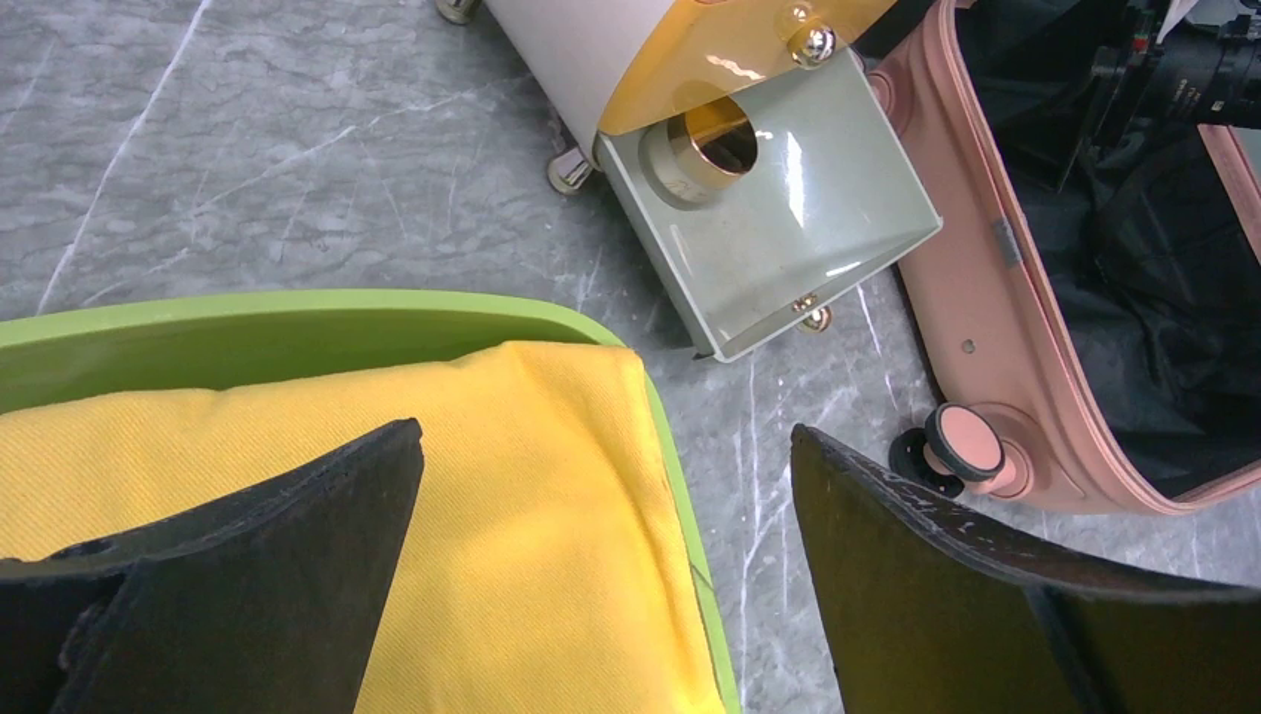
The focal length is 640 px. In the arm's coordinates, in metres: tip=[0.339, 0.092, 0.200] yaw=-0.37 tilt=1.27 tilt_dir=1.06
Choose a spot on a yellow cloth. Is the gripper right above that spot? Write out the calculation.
Yellow cloth: at (540, 621)
Going straight down, the gripper lands at: (492, 497)
Offset right in the image ~ 0.020 m
Offset up in the image ~ -0.044 m
Image right, in the arm's axes = (cos(yaw), sin(yaw)) = (cos(-0.37), sin(-0.37)) = (0.932, -0.362)
Image up, in the arm's axes = (-sin(yaw), cos(yaw)) = (0.362, 0.932)
Move = offset right * image right + offset up * image up = 0.020 * (0.932, -0.362) + (-0.044) * (0.362, 0.932) = (0.003, -0.048) m
Goal = tip + move = (0.339, 0.092) + (0.003, -0.048) = (0.342, 0.044) m
Length of the move = sqrt(0.003**2 + (-0.048)**2) = 0.048 m
Lined up (within 0.02 m)? 0.048 >= 0.02, so no
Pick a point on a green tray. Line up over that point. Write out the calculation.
Green tray: at (225, 341)
Going straight down, the gripper lands at: (492, 497)
Offset right in the image ~ -0.099 m
Offset up in the image ~ 0.048 m
Image right, in the arm's axes = (cos(yaw), sin(yaw)) = (cos(-0.37), sin(-0.37)) = (0.932, -0.362)
Image up, in the arm's axes = (-sin(yaw), cos(yaw)) = (0.362, 0.932)
Move = offset right * image right + offset up * image up = -0.099 * (0.932, -0.362) + 0.048 * (0.362, 0.932) = (-0.075, 0.081) m
Goal = tip + move = (0.339, 0.092) + (-0.075, 0.081) = (0.264, 0.173) m
Length of the move = sqrt((-0.075)**2 + 0.081**2) = 0.110 m
Lined up before the move (within 0.02 m)? 0.110 >= 0.02, so no
